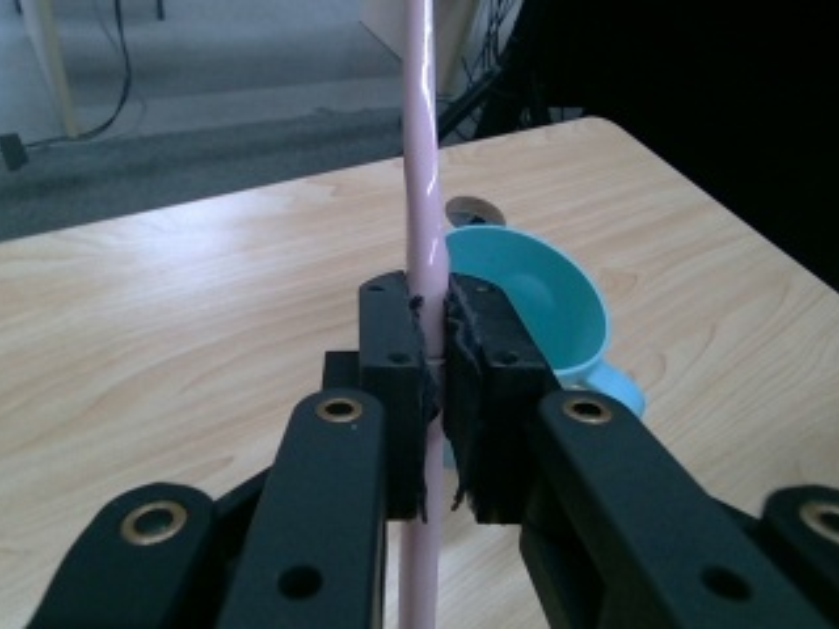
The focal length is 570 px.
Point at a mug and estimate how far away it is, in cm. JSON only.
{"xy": [499, 255], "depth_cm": 28.3}
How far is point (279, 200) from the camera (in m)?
0.416
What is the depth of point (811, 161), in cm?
85.8
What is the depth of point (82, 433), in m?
0.275
